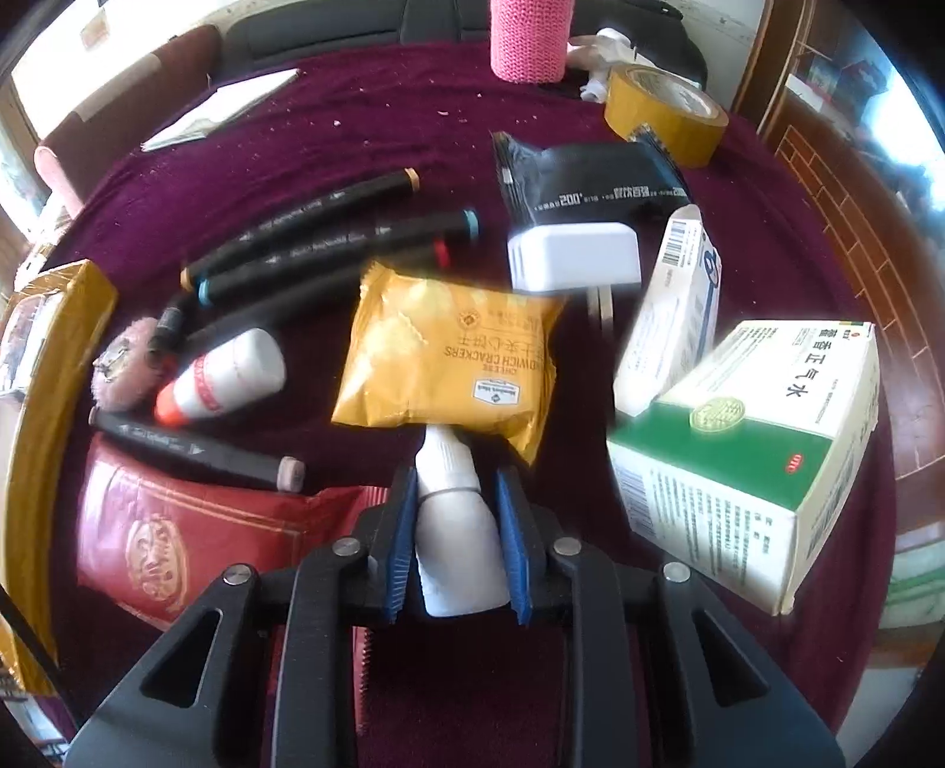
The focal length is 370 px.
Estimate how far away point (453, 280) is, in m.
0.158
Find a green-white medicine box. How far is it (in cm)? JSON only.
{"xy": [750, 448], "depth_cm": 6.9}
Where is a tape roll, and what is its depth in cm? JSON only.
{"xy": [667, 112], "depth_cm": 17.4}
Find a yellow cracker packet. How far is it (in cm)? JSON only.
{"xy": [448, 354], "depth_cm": 11.7}
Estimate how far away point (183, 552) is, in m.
0.091
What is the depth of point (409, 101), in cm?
24.0
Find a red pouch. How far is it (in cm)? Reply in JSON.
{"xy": [189, 531], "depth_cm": 9.4}
